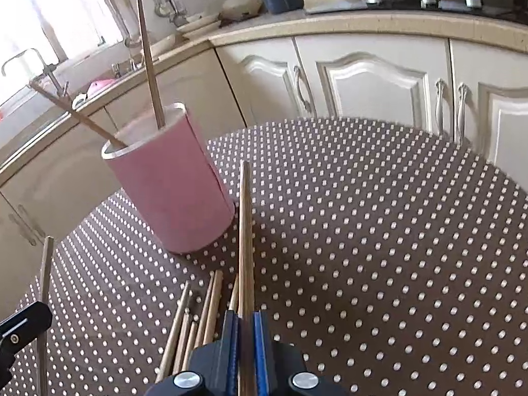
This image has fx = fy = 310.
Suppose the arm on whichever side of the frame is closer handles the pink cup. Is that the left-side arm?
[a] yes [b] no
a
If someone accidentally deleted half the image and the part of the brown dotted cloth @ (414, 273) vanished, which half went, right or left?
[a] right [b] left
a
